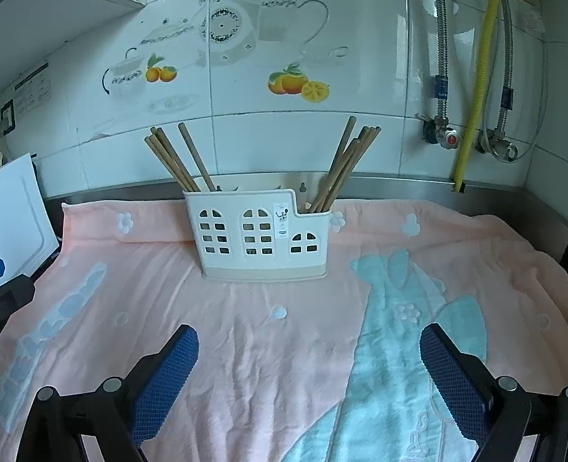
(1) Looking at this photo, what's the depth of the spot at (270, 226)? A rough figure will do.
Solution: 0.36 m
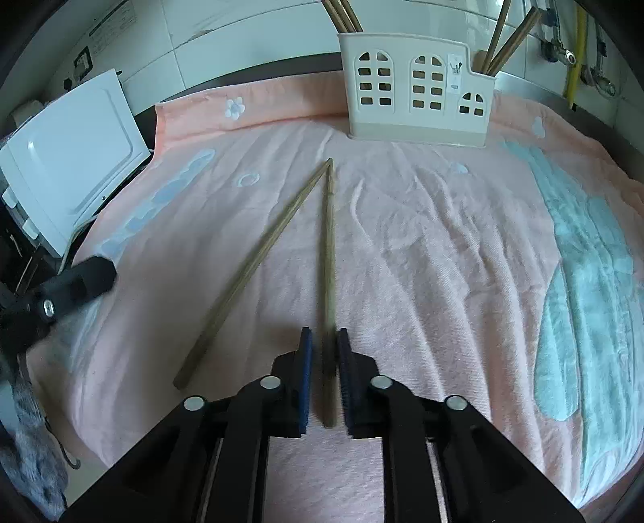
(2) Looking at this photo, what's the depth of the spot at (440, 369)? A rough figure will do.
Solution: 0.11 m
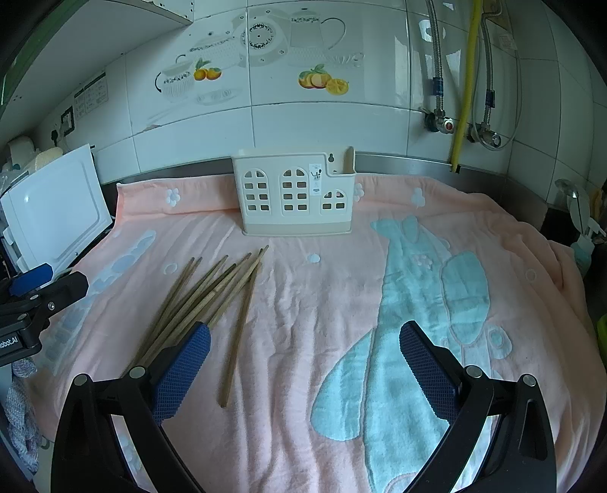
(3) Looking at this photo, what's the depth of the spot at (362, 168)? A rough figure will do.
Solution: 0.45 m
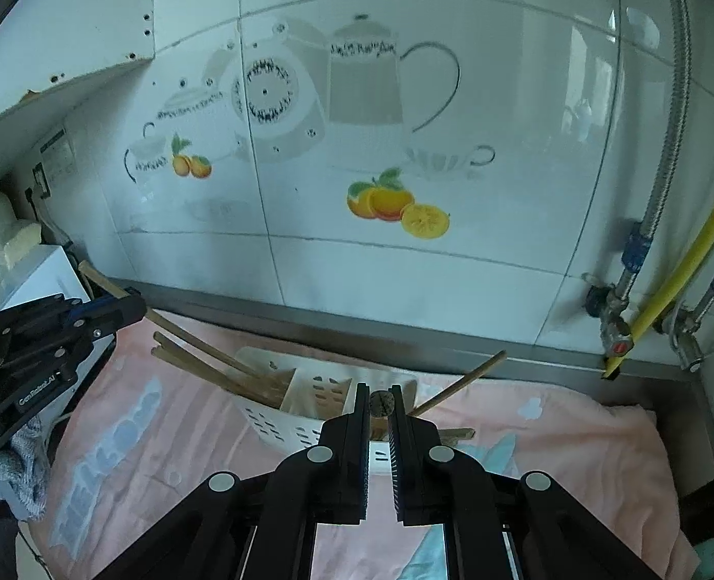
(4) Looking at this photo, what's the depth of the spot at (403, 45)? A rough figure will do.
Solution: 0.20 m
